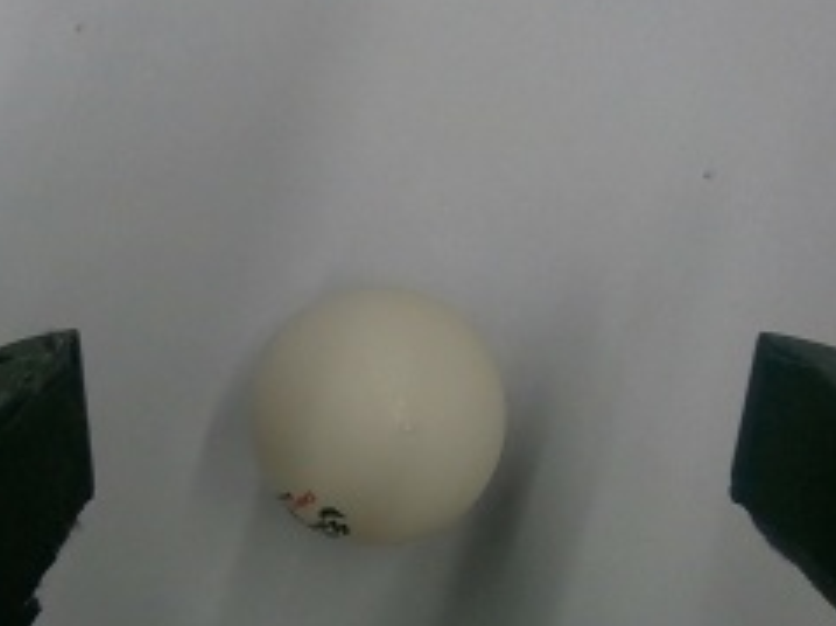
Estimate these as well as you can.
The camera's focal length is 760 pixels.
lens-to-white ball at (383, 414) distance (inches) ... 4
